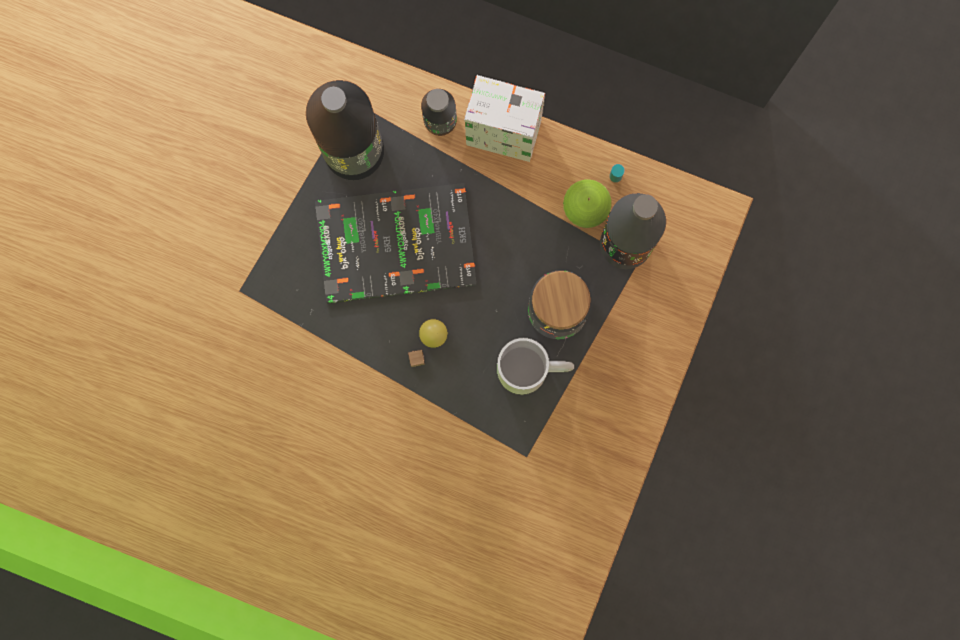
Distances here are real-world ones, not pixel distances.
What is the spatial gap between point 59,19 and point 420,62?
0.81 metres

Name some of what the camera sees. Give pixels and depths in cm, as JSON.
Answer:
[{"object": "mug", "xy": [526, 366], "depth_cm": 234.8}, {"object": "bottle", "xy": [439, 112], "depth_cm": 228.8}]

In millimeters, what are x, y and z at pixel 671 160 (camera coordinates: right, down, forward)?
(351, -293, 3025)

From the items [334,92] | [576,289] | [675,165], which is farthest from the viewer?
[675,165]

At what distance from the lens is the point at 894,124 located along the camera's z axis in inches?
119.28

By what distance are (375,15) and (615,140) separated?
1.647ft

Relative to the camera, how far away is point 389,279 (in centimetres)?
235.4

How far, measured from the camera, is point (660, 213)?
7.103ft

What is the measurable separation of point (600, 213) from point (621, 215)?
167 mm

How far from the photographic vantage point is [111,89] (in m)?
2.40

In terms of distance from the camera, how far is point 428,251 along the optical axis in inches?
92.85

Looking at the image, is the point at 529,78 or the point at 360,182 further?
the point at 529,78

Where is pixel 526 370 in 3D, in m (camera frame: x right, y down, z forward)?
(0.066, 0.072, 2.347)

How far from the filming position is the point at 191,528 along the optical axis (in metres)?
2.33

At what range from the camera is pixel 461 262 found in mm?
2356

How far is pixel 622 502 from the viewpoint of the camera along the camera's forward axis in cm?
233.1

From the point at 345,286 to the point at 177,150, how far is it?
0.32 meters

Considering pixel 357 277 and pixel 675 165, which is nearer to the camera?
pixel 357 277
